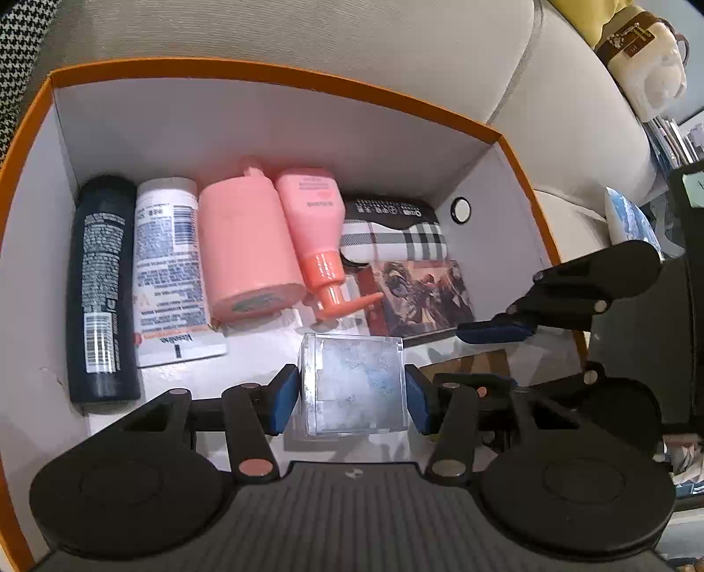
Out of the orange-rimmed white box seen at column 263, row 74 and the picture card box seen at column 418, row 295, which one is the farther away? the picture card box
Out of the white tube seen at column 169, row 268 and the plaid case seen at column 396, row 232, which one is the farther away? the plaid case
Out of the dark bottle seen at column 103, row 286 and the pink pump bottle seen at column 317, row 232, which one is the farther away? the pink pump bottle
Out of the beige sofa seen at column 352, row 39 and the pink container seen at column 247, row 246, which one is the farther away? the beige sofa
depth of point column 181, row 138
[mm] ~146mm
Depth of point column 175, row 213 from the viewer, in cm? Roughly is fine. ~16cm
